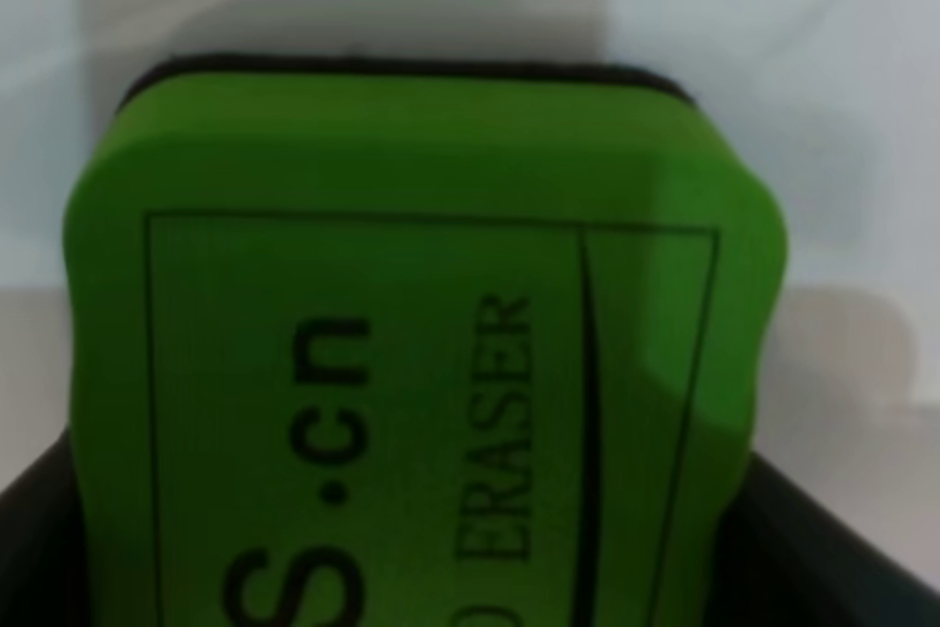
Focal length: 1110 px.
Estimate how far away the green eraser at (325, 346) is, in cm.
8.8
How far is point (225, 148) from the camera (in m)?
0.082
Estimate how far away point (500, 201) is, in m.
0.083
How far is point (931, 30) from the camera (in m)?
0.100
